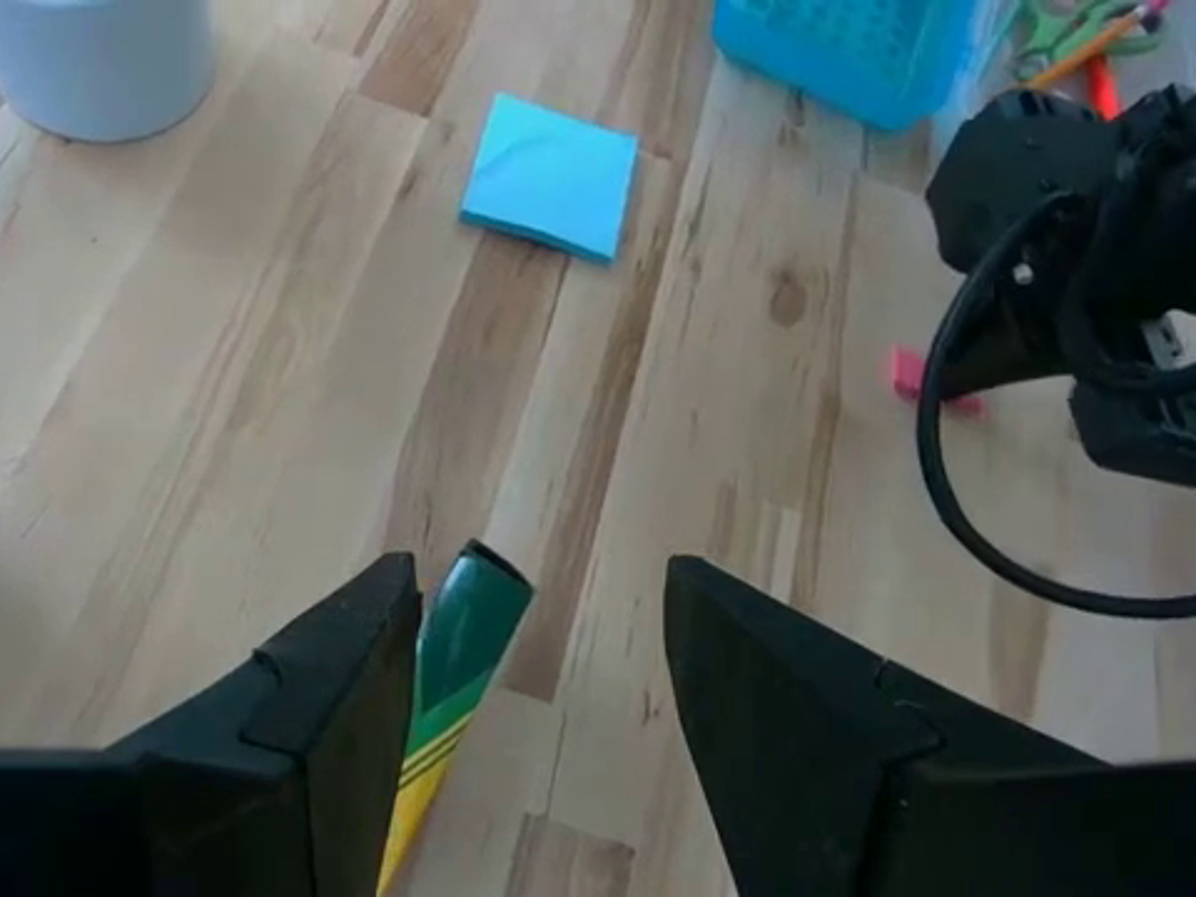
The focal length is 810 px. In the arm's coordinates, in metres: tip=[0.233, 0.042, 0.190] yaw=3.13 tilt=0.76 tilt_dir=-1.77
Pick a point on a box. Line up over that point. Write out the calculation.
Box: at (457, 654)
Spot straight below the gripper: (437, 702)
Error right in the picture: about 0.006 m
Error up in the picture: about 0.014 m
Picture right, in the arm's axes = (cos(yaw), sin(yaw)) = (cos(3.13), sin(3.13)) = (-1.000, 0.012)
Picture up, in the arm's axes = (-sin(yaw), cos(yaw)) = (-0.012, -1.000)
Move = error right * picture right + error up * picture up = 0.006 * (-1.000, 0.012) + 0.014 * (-0.012, -1.000) = (-0.006, -0.014) m
Target = tip + move = (0.233, 0.042) + (-0.006, -0.014) = (0.227, 0.028) m
Distance to move = sqrt((-0.006)^2 + (-0.014)^2) = 0.015 m
Lined up before moving (within 0.02 m)? 0.015 < 0.02, so yes
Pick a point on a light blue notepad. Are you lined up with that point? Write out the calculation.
Light blue notepad: at (549, 173)
Spot straight below the gripper: (437, 702)
Error right in the picture: about 0.057 m
Error up in the picture: about 0.257 m
Picture right, in the arm's axes = (cos(yaw), sin(yaw)) = (cos(3.13), sin(3.13)) = (-1.000, 0.012)
Picture up, in the arm's axes = (-sin(yaw), cos(yaw)) = (-0.012, -1.000)
Move = error right * picture right + error up * picture up = 0.057 * (-1.000, 0.012) + 0.257 * (-0.012, -1.000) = (-0.060, -0.256) m
Target = tip + move = (0.233, 0.042) + (-0.060, -0.256) = (0.173, -0.214) m
Distance to move = sqrt((-0.060)^2 + (-0.256)^2) = 0.263 m
Lined up (within 0.02 m)? 0.263 >= 0.02, so no
